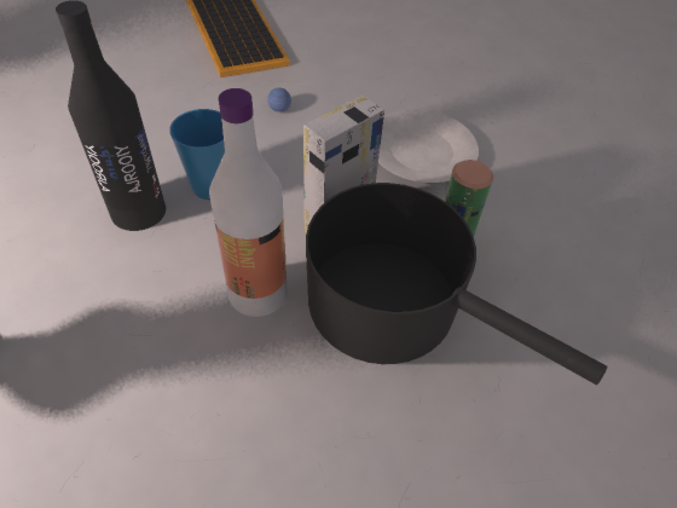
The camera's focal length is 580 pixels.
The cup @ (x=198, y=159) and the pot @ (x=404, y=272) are 32 centimeters apart.
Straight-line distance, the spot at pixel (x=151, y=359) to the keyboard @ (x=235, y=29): 70 centimeters.
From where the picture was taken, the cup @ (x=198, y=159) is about 80 centimeters away.
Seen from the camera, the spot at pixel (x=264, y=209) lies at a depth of 61 centimeters.
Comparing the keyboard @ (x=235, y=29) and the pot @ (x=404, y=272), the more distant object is the keyboard.
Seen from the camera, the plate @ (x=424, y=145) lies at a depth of 96 centimeters.
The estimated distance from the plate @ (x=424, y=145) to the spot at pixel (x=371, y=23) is 39 centimeters.
